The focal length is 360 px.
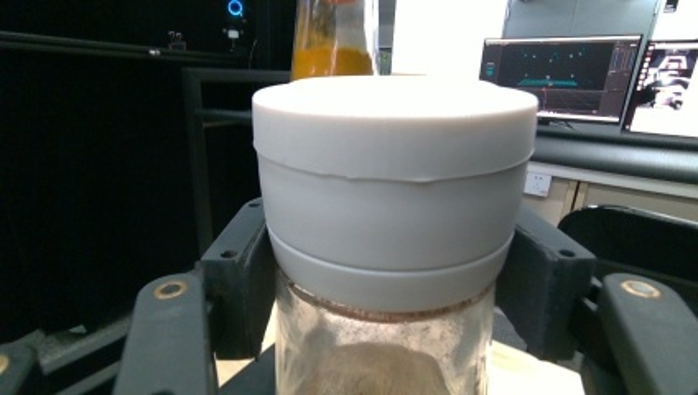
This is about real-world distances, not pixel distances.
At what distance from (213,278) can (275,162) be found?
28 mm

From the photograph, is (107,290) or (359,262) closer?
(359,262)

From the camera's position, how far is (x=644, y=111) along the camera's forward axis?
1399mm

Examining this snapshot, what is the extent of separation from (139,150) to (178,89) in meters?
0.27

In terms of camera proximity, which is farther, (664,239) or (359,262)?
(664,239)

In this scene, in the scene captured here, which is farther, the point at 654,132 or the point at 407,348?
the point at 654,132

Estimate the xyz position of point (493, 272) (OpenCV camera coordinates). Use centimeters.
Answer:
(3.1, 1.6, 7.6)

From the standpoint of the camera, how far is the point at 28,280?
1.10 metres

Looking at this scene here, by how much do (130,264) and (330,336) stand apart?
153.9 cm

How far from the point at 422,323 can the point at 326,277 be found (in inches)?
0.83

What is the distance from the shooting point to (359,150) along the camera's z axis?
57mm

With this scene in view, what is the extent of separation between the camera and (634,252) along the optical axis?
0.78 m

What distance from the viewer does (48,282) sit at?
1142 mm

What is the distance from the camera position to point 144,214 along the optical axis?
135.2 centimetres

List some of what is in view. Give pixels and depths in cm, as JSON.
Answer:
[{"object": "white-lidded jar", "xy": [394, 180], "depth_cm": 5.8}]

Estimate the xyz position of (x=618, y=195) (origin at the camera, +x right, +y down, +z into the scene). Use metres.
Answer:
(0.953, -0.009, 1.258)

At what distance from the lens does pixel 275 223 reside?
74 mm

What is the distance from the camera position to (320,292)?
0.236ft
